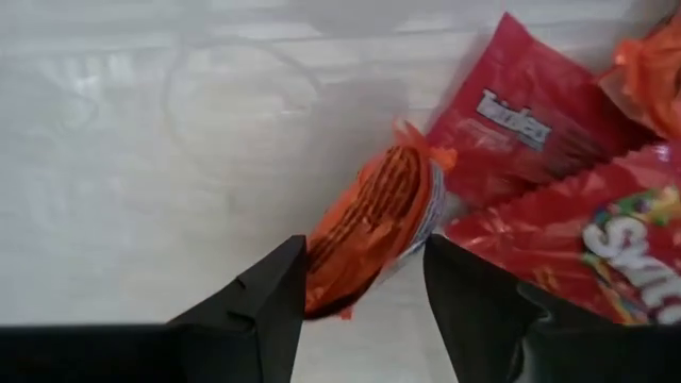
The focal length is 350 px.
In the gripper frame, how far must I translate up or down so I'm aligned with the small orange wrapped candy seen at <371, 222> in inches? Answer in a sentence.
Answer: Aligning the fingers with the small orange wrapped candy seen at <371, 222>, as seen in the wrist camera, takes a vertical move of 0.5 inches up.
